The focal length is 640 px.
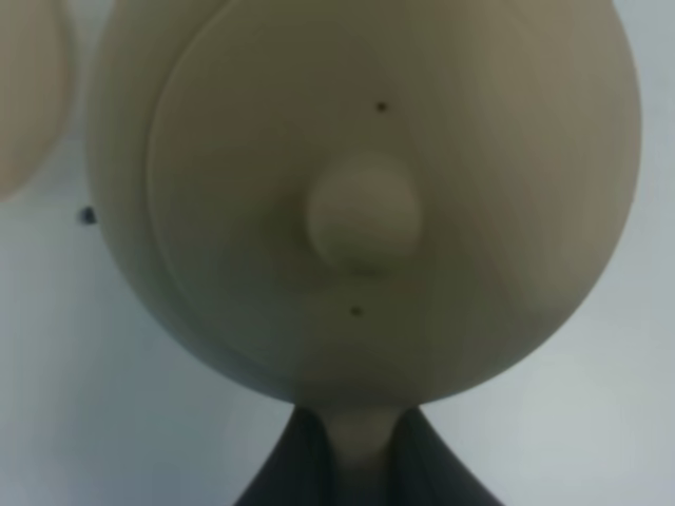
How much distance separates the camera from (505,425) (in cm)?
23.2

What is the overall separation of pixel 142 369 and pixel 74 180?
0.074 metres

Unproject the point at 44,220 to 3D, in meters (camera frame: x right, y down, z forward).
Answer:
(-0.110, -0.013, 0.238)

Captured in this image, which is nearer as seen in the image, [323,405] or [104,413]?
[323,405]

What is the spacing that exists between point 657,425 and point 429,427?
15.8cm

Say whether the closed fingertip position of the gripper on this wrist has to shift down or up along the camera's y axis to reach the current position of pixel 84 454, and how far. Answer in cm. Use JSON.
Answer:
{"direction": "down", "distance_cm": 4.7}

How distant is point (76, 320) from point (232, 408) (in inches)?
2.65

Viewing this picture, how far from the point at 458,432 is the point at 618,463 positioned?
5.7cm

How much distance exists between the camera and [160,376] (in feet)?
0.793

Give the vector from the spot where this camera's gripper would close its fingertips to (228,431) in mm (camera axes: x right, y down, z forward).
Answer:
(-47, 36, 118)

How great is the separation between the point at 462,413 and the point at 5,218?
0.601 feet

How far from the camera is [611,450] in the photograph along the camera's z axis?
0.753 feet

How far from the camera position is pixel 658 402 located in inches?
8.94

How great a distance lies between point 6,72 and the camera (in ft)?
0.729

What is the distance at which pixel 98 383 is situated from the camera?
24.5cm

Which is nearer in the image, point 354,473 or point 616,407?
point 354,473

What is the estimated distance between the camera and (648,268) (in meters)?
0.221

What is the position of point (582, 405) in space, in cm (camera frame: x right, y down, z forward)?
(8.5, 5.3, 22.8)

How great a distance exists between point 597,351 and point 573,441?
0.111 ft

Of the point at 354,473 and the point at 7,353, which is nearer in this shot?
the point at 354,473

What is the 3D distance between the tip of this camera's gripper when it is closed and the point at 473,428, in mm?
123

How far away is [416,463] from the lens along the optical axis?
0.095m

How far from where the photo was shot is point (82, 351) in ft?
0.800

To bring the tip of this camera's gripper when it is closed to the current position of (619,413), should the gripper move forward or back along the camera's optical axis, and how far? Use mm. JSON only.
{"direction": "forward", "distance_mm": 104}

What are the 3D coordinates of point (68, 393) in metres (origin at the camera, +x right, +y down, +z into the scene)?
(-0.105, 0.052, 0.247)
